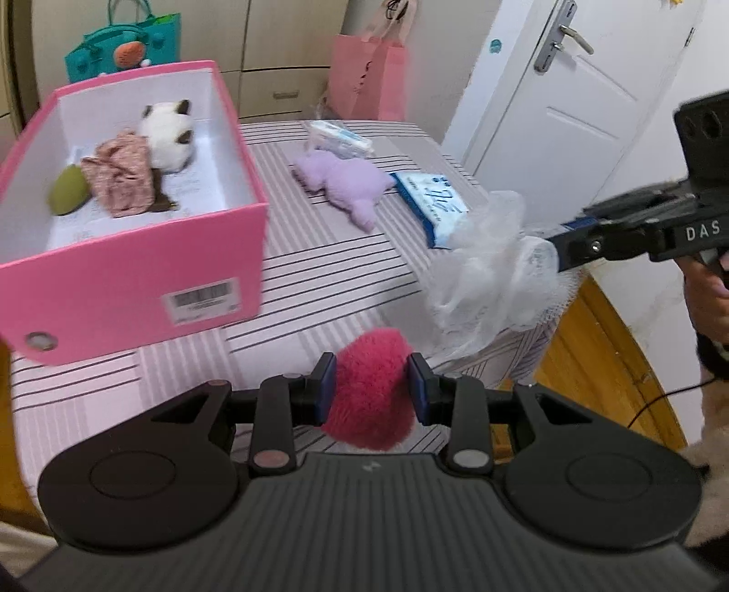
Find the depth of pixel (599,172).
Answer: 104.8 cm
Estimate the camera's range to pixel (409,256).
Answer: 33.0 cm
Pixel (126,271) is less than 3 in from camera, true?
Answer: no
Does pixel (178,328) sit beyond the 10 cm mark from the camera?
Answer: yes
